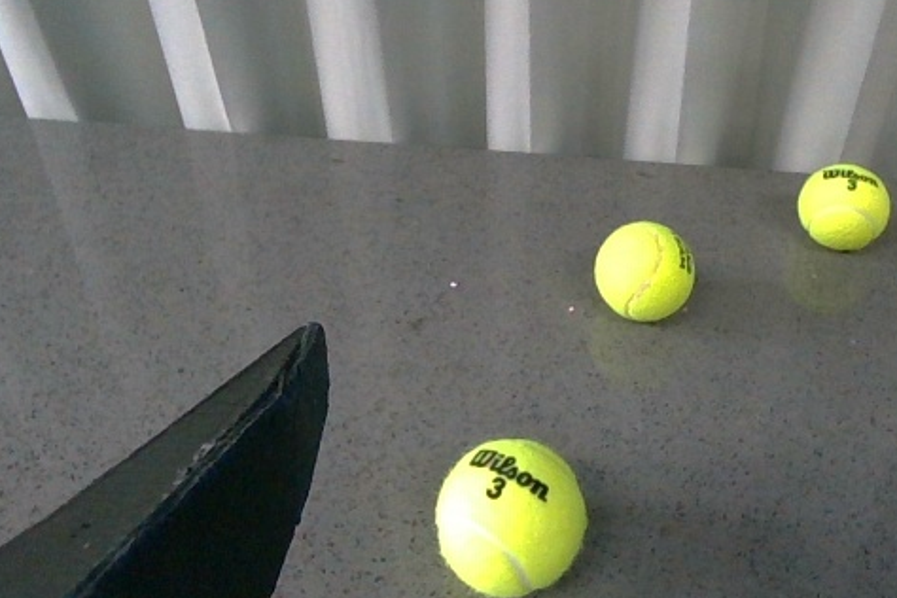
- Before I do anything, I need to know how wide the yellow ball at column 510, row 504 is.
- 2.6 inches
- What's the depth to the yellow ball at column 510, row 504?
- 12.6 inches
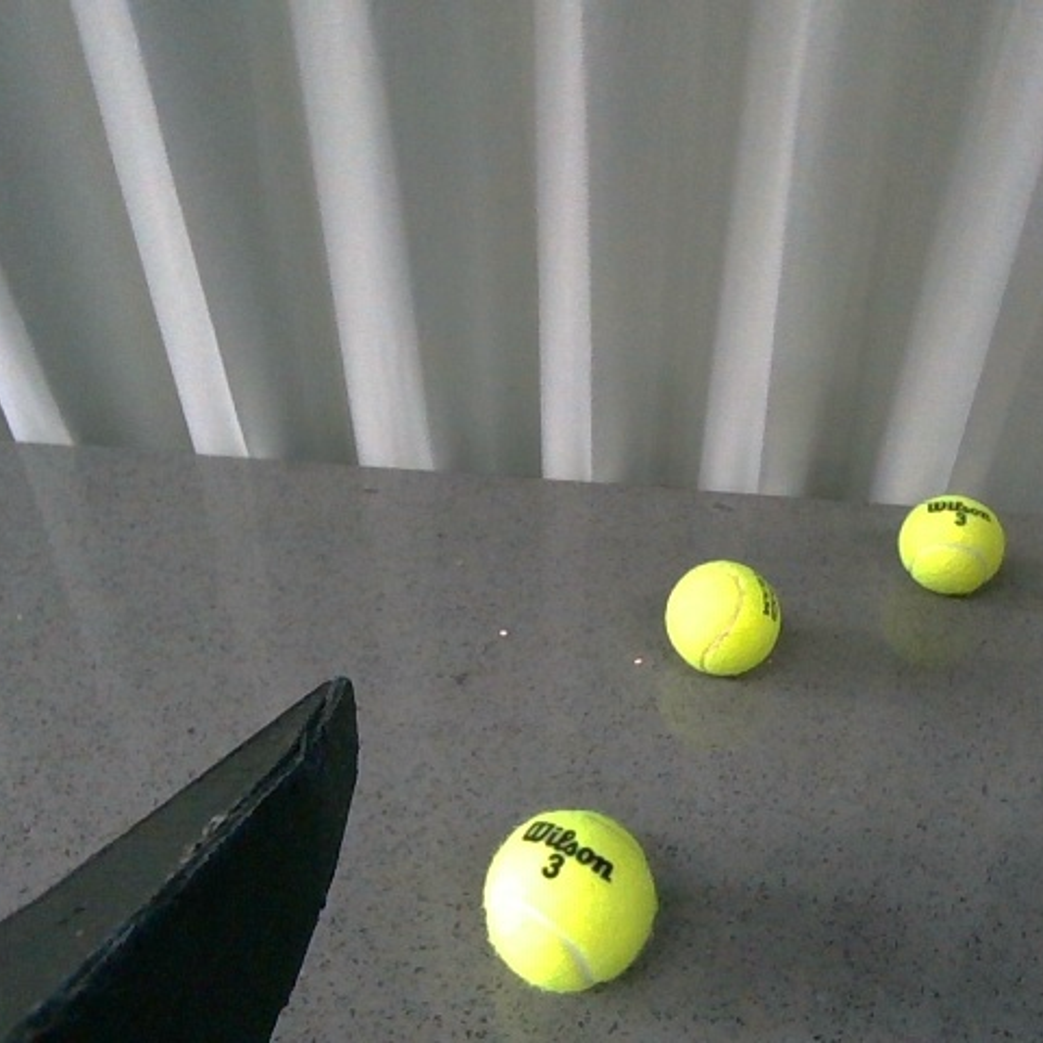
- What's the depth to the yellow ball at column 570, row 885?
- 12.7 inches
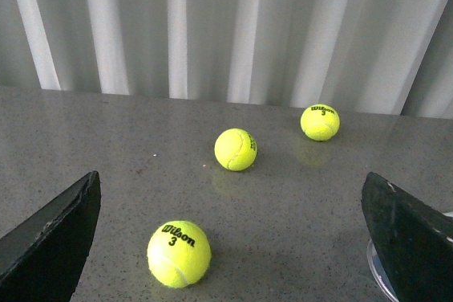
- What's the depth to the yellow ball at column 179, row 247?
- 12.7 inches
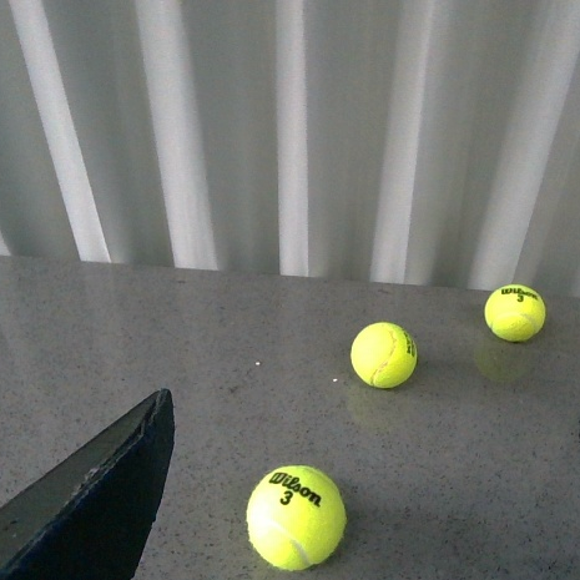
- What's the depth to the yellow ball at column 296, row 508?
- 12.7 inches
